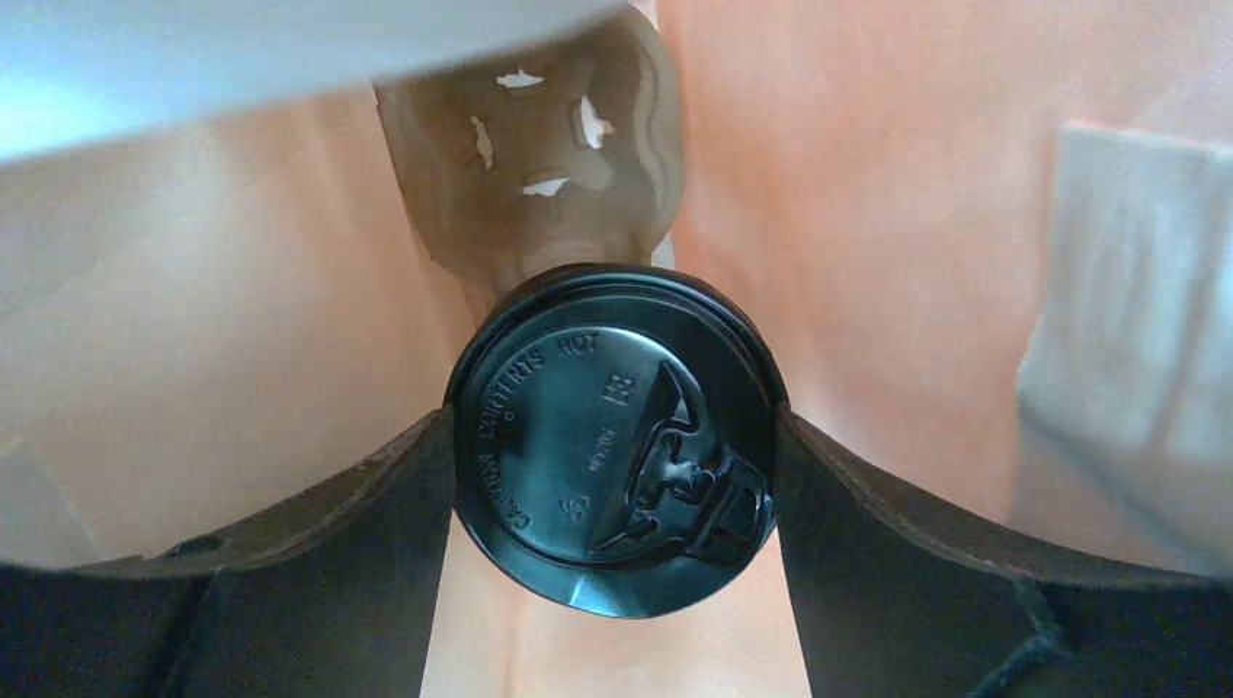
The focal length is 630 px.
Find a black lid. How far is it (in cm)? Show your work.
Position in the image: (614, 396)
Endpoints: (594, 611), (629, 268)
Size in pixels = √((629 − 594)² + (611 − 268)²) = 345 px
Actual size ≈ 8.3 cm
Distance from the camera = focal length × actual size ÷ size in pixels = 630 × 8.3 ÷ 345 = 15.2 cm
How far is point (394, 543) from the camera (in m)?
0.101
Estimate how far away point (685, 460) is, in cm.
14.1
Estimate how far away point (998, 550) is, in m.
0.070
